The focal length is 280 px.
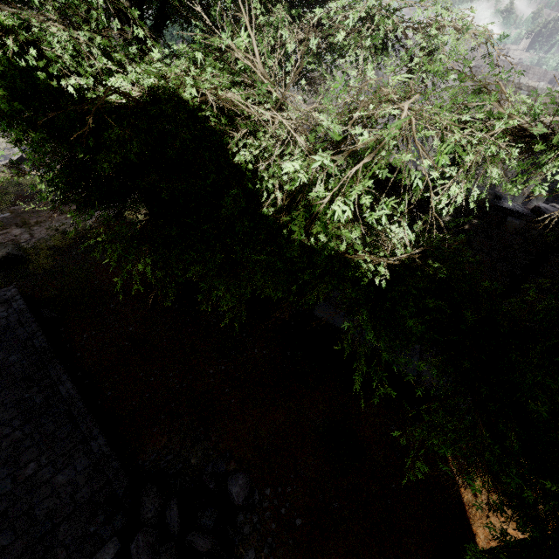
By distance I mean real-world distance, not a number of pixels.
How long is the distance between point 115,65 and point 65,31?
924mm

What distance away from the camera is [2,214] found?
13.8 m

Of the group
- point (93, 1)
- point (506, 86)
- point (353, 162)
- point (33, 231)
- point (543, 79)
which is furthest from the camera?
point (543, 79)

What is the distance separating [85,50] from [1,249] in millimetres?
12240

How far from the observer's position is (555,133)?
2551 mm

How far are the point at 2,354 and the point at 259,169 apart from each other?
1009cm

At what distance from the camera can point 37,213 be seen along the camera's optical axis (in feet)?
46.6

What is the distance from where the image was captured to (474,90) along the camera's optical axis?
2254mm

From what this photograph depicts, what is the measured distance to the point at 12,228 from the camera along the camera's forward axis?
13203mm

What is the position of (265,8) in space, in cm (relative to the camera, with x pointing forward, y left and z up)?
(554, 27, 538)

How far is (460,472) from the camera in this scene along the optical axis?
2.70m

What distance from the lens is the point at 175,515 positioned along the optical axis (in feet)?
20.6

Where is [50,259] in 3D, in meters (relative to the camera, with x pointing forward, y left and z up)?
(12.11, 9.93, 0.85)

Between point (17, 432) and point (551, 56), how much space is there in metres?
122

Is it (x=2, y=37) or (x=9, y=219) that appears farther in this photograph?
(x=9, y=219)

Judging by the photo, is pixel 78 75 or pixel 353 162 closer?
pixel 353 162

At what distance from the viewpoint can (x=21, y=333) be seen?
8953 mm

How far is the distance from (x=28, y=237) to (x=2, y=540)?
11841 mm

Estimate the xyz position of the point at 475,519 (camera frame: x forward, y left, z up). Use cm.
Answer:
(717, -503, -615)

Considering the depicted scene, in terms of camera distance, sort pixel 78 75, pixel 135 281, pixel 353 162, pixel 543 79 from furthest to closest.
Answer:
pixel 543 79
pixel 135 281
pixel 78 75
pixel 353 162

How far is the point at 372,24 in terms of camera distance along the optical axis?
15.6 ft

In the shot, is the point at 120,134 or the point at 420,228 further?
the point at 420,228

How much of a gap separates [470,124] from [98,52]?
4.93 m
